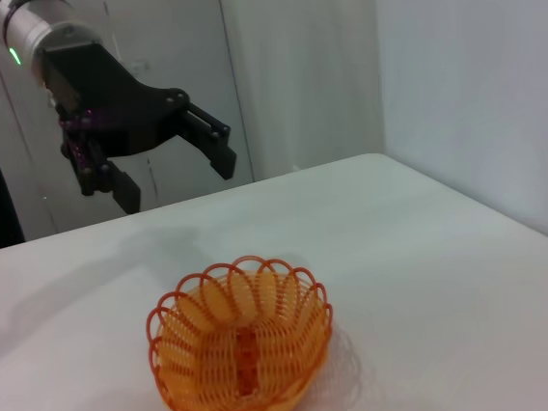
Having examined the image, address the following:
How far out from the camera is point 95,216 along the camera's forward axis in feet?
5.569

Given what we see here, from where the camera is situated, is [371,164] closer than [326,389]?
No

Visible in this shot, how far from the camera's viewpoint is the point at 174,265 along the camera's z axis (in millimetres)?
640

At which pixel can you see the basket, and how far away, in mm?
(238, 352), 467 mm

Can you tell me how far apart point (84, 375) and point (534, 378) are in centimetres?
35.1

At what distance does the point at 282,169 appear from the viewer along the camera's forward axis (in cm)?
152.7

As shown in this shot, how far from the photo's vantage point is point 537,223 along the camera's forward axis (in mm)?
610

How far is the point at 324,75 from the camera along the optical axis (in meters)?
1.114

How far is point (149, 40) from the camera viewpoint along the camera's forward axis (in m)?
1.563

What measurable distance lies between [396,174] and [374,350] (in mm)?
383

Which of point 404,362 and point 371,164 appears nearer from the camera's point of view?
point 404,362

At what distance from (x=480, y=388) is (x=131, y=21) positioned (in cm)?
137.6

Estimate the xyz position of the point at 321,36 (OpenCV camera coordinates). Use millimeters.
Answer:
(88, -312, 1081)

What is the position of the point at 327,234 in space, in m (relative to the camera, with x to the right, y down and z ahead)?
(0.061, 0.034, 0.662)

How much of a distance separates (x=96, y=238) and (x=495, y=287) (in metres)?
0.467

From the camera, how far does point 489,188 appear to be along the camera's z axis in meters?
0.669

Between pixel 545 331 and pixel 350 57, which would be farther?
pixel 350 57

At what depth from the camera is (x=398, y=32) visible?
2.502 ft
